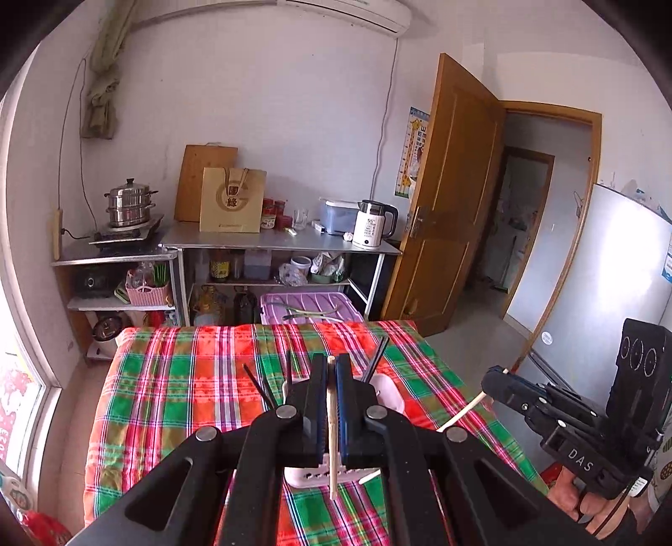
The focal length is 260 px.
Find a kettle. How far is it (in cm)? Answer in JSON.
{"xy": [369, 224], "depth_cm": 124.1}
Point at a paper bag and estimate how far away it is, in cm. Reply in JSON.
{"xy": [232, 196], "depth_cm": 110.1}
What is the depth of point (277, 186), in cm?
140.8
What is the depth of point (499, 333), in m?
2.28
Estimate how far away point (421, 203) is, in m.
1.28
